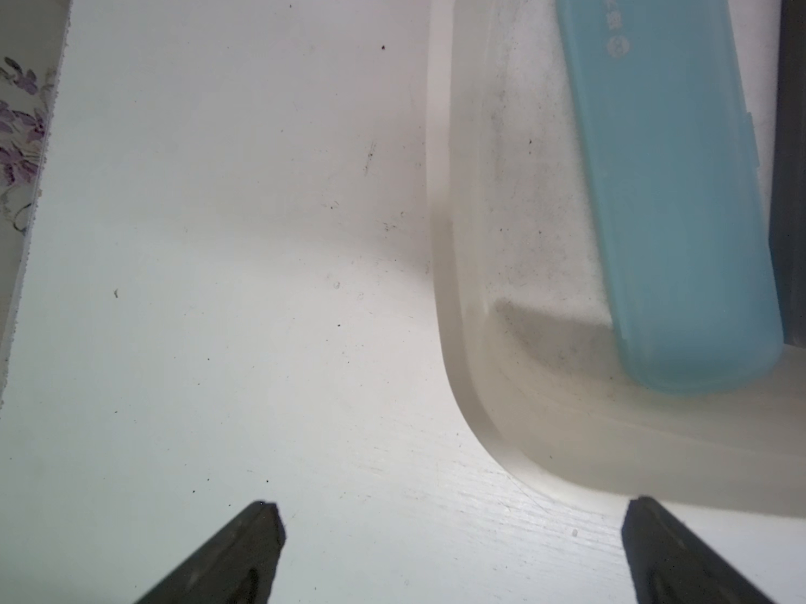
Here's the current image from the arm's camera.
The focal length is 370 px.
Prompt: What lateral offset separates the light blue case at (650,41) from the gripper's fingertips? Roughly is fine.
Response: 96 mm right, more or less.

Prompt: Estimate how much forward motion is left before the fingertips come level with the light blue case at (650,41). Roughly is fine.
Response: It's 154 mm.

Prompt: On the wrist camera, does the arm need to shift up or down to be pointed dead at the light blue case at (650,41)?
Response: Looks like up.

